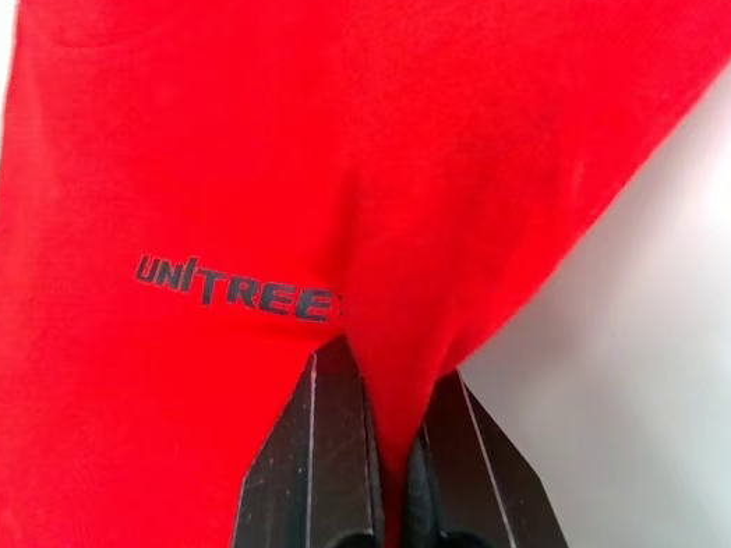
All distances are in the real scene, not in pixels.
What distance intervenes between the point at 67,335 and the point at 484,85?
0.133m

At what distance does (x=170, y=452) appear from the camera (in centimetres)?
12.0

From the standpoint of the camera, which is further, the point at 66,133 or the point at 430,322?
the point at 66,133

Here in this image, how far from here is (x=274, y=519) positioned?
5.7 centimetres

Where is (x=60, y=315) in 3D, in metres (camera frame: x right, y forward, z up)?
(-0.087, 0.151, -0.012)

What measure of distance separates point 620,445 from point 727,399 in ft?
0.055

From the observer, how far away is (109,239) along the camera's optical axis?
141 millimetres

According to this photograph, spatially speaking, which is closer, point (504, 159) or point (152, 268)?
point (504, 159)

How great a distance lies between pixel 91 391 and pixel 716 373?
0.141 metres

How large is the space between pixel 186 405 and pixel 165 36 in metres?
0.088

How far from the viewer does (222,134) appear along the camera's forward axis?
0.119 m

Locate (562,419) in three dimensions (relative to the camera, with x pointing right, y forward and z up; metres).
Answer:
(0.032, 0.089, -0.023)

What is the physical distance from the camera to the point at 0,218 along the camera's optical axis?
17.3 centimetres

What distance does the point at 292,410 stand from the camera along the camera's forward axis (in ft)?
0.220

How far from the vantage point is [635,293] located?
0.081m

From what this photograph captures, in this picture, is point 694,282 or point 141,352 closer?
point 694,282

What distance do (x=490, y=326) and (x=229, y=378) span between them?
6.4 centimetres

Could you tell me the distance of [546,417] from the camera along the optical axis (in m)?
0.089

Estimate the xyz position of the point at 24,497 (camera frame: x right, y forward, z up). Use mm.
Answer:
(-97, 148, -63)

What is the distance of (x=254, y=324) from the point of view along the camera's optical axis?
0.110 meters

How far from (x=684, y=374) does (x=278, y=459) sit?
2.42 inches
